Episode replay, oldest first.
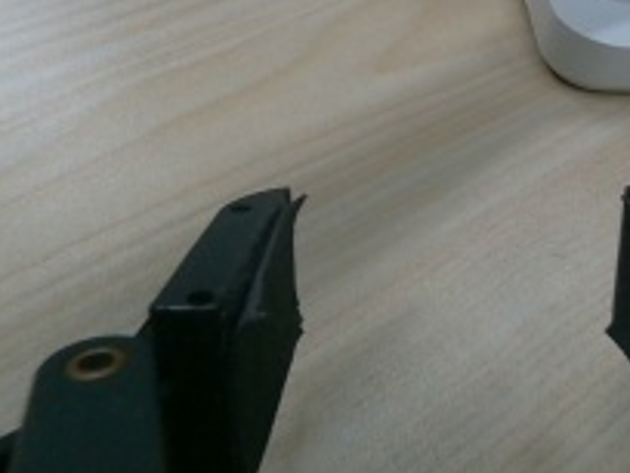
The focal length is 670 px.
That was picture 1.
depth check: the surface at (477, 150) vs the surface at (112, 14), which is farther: the surface at (112, 14)
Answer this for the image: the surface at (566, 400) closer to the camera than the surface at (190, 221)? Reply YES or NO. YES
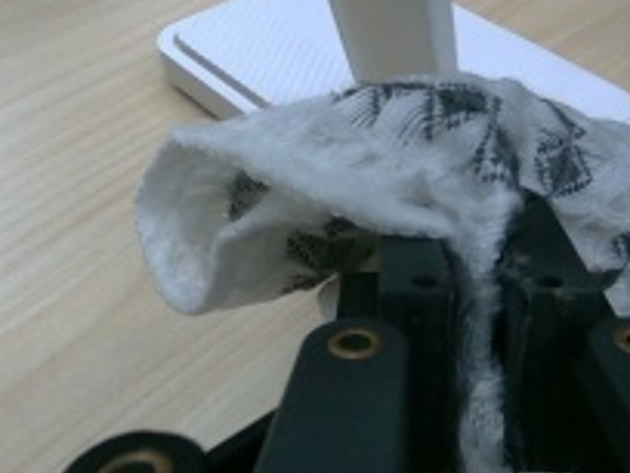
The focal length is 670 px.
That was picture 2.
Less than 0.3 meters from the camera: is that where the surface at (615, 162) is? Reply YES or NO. YES
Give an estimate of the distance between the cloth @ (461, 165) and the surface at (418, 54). 0.079 meters
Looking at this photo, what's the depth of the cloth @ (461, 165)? 0.094 meters
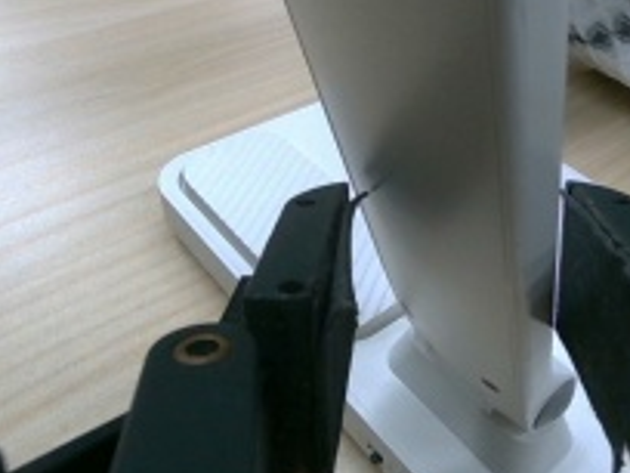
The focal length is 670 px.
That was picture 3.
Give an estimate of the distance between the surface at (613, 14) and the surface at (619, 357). 0.210 meters
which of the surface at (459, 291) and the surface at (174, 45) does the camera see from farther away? the surface at (174, 45)
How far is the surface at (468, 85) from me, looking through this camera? 0.066 meters
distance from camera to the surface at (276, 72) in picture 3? 0.300 meters
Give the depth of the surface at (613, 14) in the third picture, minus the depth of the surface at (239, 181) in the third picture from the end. 0.092 meters
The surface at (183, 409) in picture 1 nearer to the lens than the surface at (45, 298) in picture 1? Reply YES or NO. YES
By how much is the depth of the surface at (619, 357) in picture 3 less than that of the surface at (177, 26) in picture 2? 0.201 meters
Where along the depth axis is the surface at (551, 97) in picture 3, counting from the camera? 0.066 meters
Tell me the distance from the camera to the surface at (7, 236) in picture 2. 0.236 meters
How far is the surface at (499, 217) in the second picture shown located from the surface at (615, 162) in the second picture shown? 0.035 meters
